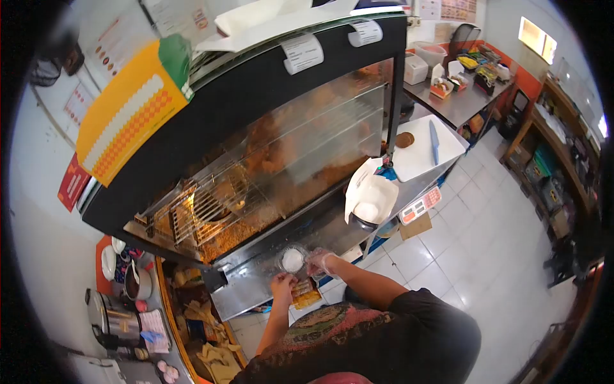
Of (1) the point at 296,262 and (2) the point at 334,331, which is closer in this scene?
(2) the point at 334,331

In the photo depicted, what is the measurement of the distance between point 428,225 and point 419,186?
1.940 ft

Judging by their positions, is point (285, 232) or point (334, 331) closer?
point (334, 331)

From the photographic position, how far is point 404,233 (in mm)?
1208

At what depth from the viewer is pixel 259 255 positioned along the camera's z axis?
0.76 metres

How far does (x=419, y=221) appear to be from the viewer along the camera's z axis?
1220mm

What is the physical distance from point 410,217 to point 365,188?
40.9cm

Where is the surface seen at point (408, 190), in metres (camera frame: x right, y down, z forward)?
(0.424, 0.016, 0.791)

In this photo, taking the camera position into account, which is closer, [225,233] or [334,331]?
[334,331]

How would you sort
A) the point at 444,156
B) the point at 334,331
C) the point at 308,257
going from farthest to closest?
the point at 444,156 > the point at 308,257 > the point at 334,331

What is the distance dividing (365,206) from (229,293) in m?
0.68

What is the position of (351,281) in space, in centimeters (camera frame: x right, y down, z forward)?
(11.4, 27.5, 52.2)

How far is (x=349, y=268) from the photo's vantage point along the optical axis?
537 millimetres

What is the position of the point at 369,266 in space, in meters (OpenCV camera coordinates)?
(0.441, 0.616, 1.392)

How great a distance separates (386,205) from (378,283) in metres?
0.36

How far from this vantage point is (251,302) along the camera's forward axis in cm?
68.5

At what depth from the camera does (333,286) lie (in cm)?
140.1

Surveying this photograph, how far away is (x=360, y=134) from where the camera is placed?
71.0 centimetres

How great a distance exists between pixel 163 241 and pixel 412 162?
3.383 ft

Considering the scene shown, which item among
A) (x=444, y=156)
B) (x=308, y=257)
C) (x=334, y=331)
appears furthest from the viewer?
(x=444, y=156)

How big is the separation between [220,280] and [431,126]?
1.28m

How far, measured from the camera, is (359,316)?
0.27 metres

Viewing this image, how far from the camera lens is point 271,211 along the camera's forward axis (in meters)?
0.70
